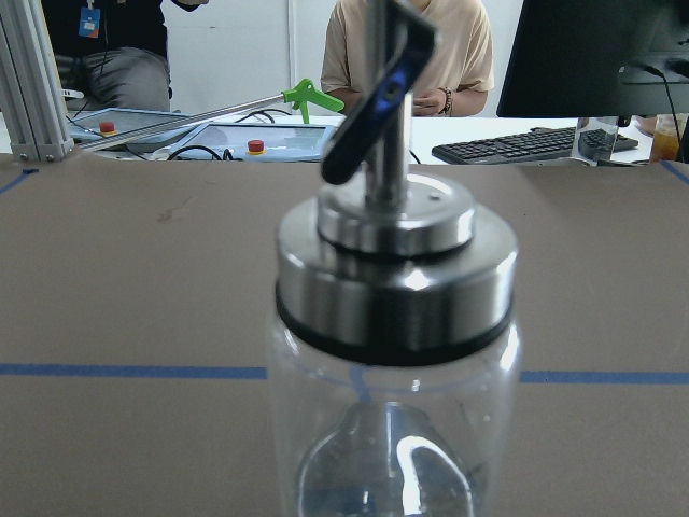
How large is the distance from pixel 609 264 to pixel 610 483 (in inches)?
9.34

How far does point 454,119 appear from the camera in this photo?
50.76 inches

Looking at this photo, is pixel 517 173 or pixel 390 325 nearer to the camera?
pixel 390 325

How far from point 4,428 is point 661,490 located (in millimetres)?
336

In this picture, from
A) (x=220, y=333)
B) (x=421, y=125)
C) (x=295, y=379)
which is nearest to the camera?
(x=295, y=379)

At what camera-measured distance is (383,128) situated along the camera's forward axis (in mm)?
91

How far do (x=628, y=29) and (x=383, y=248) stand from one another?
2.581ft

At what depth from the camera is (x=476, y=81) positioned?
1.609 metres

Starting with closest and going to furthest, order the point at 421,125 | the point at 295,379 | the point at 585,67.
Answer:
the point at 295,379
the point at 585,67
the point at 421,125

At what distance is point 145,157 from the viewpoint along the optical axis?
0.968 metres

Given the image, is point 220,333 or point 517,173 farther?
point 517,173

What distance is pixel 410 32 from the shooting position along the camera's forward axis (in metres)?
0.085

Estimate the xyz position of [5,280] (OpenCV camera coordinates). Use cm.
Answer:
(-27.0, 1.9, 39.5)

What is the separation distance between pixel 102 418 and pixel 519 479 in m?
0.221

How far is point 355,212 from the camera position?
9.5 cm

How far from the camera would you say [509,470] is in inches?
9.74

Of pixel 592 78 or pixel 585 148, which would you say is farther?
pixel 585 148

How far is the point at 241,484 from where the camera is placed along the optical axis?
0.783 feet

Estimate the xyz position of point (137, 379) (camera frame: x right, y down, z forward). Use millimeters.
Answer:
(-125, 74, 300)

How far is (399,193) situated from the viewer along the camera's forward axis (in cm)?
9.9

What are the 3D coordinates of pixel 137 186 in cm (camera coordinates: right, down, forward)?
(-24.0, -8.1, 57.4)

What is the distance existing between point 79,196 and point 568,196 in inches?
21.49

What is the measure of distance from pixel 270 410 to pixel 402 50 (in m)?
0.235
